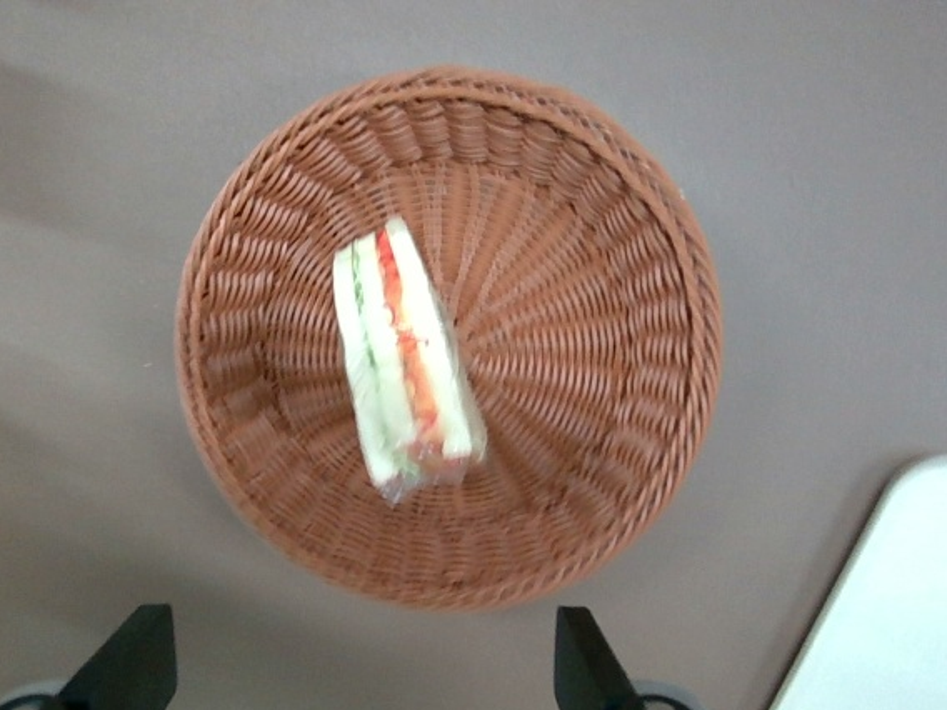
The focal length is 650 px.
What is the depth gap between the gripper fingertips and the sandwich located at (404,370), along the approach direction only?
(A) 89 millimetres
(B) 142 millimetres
(B)
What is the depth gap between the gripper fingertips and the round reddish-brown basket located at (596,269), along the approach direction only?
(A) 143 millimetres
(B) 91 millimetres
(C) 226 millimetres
(C)
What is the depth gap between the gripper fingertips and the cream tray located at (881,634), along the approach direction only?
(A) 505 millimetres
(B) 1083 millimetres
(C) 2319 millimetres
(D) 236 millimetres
(D)
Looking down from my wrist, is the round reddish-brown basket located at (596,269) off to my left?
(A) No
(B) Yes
(A)
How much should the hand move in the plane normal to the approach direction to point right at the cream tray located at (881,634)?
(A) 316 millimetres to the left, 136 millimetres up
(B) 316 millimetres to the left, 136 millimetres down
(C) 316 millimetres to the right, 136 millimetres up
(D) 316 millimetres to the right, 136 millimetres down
(D)
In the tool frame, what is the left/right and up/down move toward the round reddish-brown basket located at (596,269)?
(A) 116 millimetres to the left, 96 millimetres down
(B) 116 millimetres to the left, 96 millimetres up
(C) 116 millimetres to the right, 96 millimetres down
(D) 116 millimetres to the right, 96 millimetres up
(D)
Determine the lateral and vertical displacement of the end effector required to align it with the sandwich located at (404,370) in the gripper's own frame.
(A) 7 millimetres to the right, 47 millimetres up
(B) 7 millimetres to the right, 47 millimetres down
(A)
